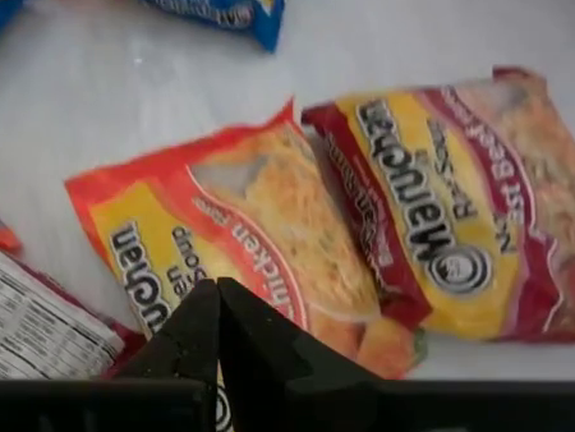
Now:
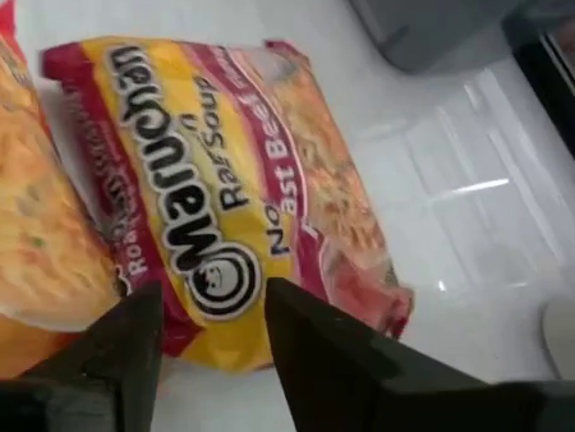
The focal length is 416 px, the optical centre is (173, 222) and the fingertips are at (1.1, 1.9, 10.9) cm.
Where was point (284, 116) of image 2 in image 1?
[511, 141]
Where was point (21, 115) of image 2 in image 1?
[311, 181]
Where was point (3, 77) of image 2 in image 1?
[297, 155]
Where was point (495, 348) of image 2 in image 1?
out of view
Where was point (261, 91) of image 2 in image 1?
[488, 122]
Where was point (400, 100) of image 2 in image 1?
out of view
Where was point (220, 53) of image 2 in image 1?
[449, 94]
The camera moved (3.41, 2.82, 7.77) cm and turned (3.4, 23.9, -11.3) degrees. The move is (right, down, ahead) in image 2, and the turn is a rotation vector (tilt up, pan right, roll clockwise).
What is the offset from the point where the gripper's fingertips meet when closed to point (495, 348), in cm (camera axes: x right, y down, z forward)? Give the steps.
Same point in image 1: out of view, so can't triangulate
Estimated depth ≈ 19.1 cm
Right of the camera ≈ 15.0 cm
Down from the camera ≈ 5.9 cm
Offset = (right, down, depth) - fingertips = (15.0, 5.9, 19.1) - (1.1, 1.9, 10.9) = (13.9, 4.0, 8.2) cm
Between the fingers? no
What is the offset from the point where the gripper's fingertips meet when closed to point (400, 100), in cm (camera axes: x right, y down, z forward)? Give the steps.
Same point in image 1: out of view, so can't triangulate
Estimated depth ≈ 23.4 cm
Right of the camera = (x - centre x) * depth / focal length = (400 - 173) * 23.4 / 416 = 12.8 cm
Down from the camera = (y - centre y) * depth / focal length = (100 - 222) * 23.4 / 416 = -6.9 cm
Offset = (right, down, depth) - fingertips = (12.8, -6.9, 23.4) - (1.1, 1.9, 10.9) = (11.7, -8.8, 12.5) cm
Between the fingers? no
